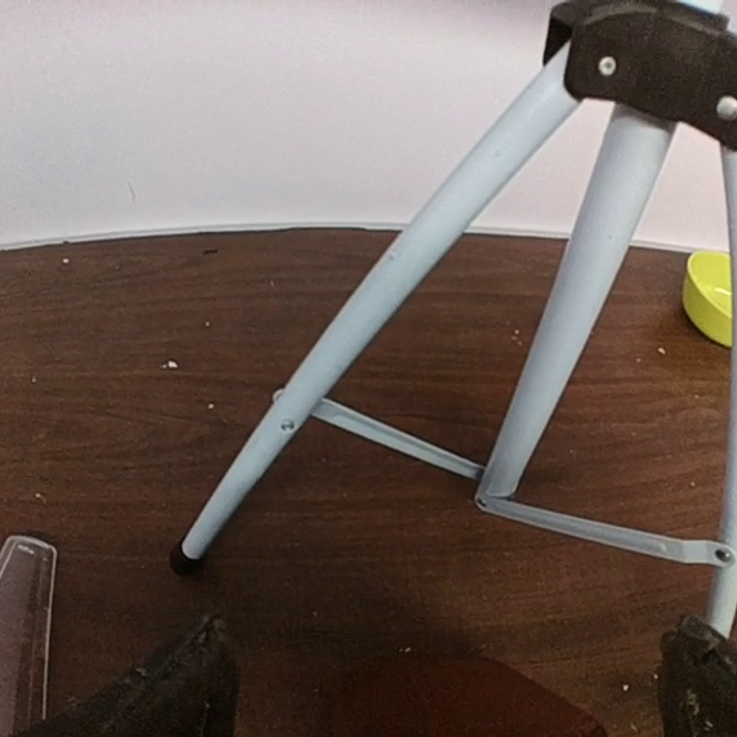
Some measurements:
Estimate how much forward motion is left before the fingertips come level with the tripod. [millimeters]
57 millimetres.

Compute the lateral displacement of the tripod from the center of the fingertips. [millimeters]
Right by 50 millimetres.

